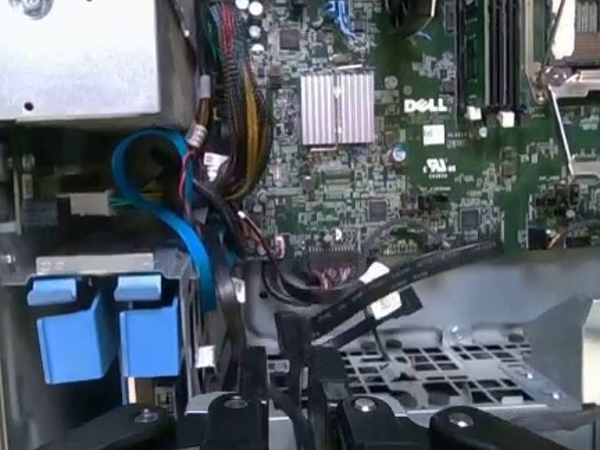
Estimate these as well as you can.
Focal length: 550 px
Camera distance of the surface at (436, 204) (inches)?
13.7 in
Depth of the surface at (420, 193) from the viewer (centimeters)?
34.5 cm
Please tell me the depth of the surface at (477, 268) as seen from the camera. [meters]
0.370 m
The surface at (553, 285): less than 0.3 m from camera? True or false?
false
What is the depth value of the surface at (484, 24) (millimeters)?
305 mm
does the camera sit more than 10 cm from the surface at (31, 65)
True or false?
true
